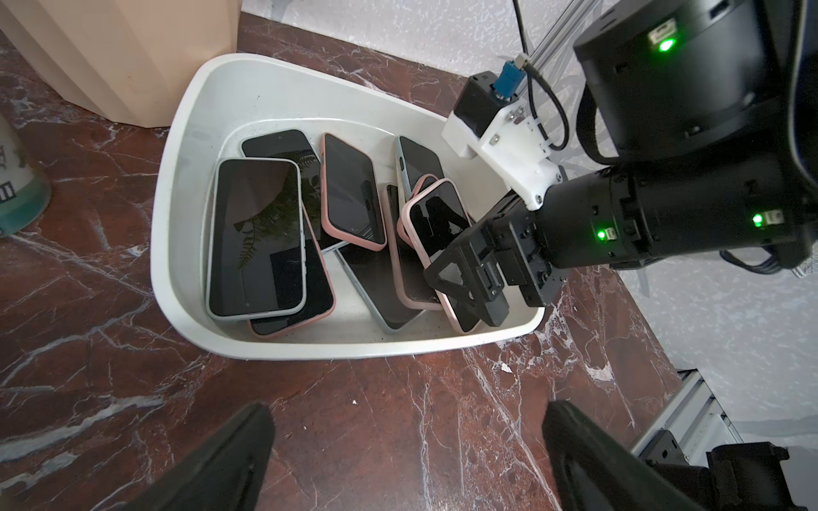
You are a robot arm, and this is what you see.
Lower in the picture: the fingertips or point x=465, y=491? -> Point x=465, y=491.
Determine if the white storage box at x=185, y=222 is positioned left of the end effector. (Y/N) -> Y.
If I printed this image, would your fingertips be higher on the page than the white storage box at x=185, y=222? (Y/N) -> N.
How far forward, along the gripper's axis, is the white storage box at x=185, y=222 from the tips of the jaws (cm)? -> 13.9
